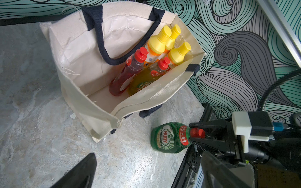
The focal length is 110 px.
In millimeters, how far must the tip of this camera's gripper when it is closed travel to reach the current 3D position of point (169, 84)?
167

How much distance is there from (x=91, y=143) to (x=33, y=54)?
0.30 m

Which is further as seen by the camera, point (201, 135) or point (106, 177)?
point (106, 177)

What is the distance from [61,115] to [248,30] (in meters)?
0.76

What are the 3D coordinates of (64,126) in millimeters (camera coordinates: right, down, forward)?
(-233, 80, 292)

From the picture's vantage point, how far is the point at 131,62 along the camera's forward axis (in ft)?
0.89

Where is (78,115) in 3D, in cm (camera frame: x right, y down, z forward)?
(-20.7, 5.2, 31.1)

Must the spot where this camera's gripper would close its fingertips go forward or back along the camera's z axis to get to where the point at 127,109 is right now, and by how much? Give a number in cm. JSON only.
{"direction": "forward", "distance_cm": 6.6}

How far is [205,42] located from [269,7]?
0.738 feet

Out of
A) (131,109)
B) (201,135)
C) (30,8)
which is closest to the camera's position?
(131,109)

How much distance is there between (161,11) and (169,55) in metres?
0.11

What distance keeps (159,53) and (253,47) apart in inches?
18.40

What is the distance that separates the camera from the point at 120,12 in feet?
0.69

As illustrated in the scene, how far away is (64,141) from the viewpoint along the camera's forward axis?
28.1 cm

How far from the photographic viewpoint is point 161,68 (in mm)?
298

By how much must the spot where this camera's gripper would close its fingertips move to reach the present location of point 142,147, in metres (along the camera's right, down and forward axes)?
(-0.023, 0.123, 0.286)

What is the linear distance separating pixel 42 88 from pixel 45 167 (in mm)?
192

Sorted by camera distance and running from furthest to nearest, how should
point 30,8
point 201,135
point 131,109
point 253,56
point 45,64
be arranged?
point 253,56 > point 30,8 > point 45,64 > point 201,135 > point 131,109

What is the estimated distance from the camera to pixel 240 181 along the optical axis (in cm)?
6.2

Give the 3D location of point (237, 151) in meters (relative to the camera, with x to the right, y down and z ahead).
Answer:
(0.191, 0.111, 0.225)

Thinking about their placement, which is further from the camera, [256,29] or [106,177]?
[256,29]

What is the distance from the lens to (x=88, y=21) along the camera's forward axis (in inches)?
6.57

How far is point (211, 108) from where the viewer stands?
27.87 inches

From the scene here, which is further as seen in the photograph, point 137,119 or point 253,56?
point 253,56

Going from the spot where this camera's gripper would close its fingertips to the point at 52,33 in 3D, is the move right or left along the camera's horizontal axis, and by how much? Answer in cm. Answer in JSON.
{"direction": "left", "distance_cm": 11.5}

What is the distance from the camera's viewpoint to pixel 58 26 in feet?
0.43

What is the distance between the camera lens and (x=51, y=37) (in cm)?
12.3
